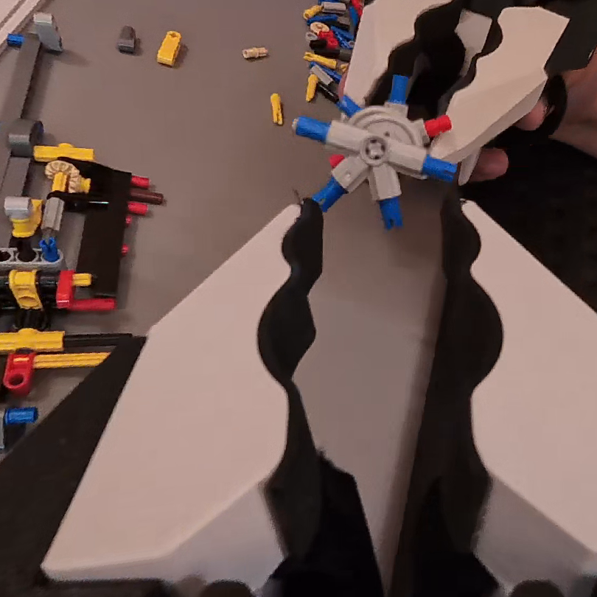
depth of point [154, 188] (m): 0.296
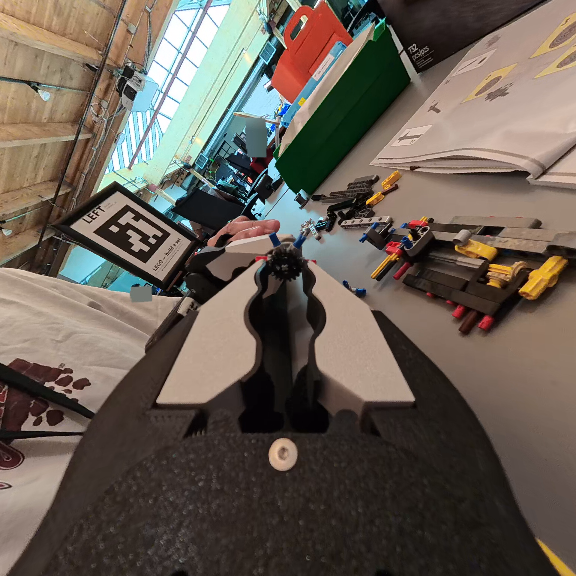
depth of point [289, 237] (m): 0.192
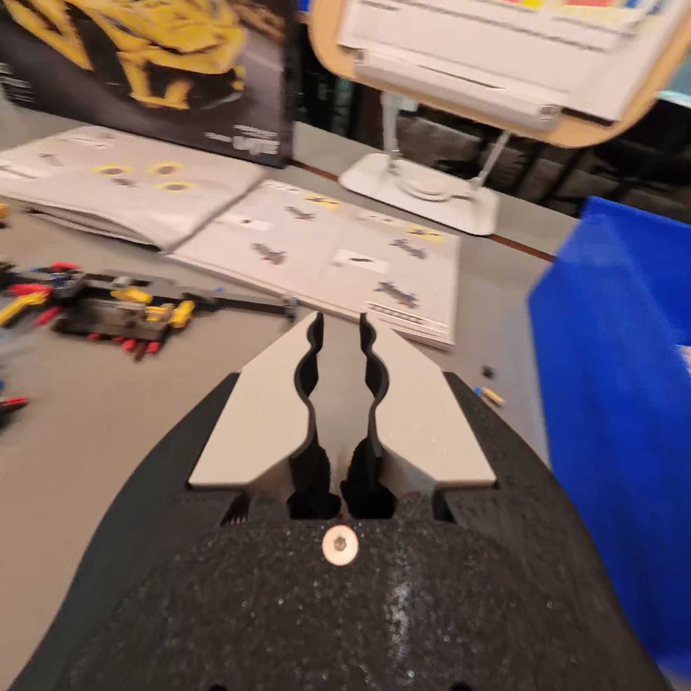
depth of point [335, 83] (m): 1.628
